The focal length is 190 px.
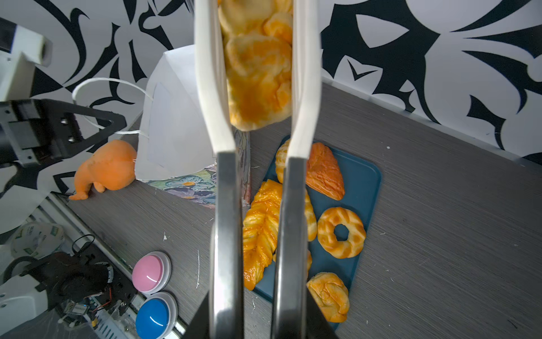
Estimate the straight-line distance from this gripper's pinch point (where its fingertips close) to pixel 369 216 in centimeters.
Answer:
44.2

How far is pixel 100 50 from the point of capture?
525 millimetres

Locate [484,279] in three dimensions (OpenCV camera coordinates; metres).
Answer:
(0.467, 0.208, 0.392)

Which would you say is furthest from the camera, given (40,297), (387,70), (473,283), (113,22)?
(113,22)

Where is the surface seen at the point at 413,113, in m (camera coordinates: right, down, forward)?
(0.438, -0.155, 0.537)

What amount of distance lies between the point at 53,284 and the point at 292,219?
50.5cm

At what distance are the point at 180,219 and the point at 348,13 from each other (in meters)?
0.624

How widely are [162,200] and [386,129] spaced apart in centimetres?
64.3

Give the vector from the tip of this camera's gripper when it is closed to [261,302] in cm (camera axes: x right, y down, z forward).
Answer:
(0.8, 22.3, 32.8)

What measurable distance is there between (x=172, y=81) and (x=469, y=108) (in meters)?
0.672

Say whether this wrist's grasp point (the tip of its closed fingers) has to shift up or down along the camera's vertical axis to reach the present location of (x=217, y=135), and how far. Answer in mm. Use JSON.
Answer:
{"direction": "up", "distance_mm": 61}

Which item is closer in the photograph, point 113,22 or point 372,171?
point 372,171

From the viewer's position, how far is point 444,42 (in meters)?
0.386

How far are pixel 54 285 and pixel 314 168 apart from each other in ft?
1.818

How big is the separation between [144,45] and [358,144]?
2.347 feet

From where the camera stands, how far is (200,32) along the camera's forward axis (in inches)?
2.74

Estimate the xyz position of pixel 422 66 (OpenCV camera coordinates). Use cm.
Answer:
(37.8, -22.7, 43.8)

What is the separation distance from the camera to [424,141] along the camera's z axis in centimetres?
49.8

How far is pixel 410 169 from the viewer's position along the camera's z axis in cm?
47.9

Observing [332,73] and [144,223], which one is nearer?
[144,223]

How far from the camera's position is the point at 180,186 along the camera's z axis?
0.309m

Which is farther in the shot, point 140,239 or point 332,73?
point 332,73

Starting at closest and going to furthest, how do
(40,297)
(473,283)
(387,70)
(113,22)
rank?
(40,297)
(473,283)
(387,70)
(113,22)

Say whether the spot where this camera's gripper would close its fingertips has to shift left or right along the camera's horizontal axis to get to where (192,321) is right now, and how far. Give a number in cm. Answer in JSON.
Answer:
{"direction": "left", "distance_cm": 1.9}

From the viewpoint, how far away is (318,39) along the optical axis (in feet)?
0.225

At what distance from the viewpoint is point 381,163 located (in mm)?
492

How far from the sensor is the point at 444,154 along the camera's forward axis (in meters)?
0.482
